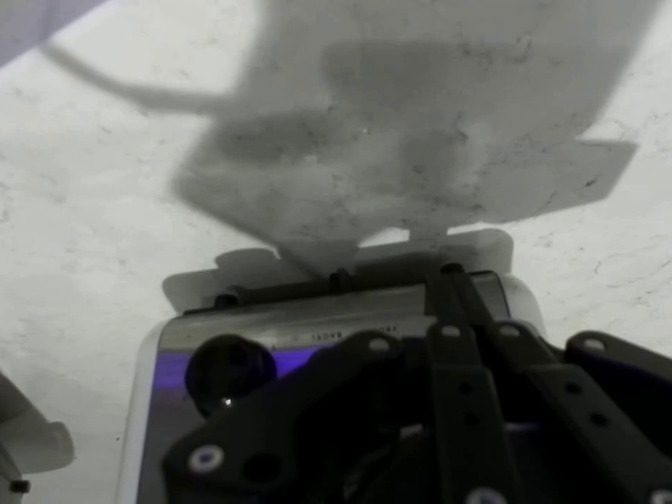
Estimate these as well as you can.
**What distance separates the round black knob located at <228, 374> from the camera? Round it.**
Estimated at 16 cm.

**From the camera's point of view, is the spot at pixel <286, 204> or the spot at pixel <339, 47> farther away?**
The spot at pixel <286, 204> is further away.

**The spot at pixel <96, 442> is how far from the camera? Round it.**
Somewhere near 44 cm.

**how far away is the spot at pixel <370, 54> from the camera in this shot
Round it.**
Looks like 14 cm.

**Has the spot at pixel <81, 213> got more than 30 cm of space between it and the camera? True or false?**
false

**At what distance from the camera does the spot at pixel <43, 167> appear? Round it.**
Maybe 17 cm.

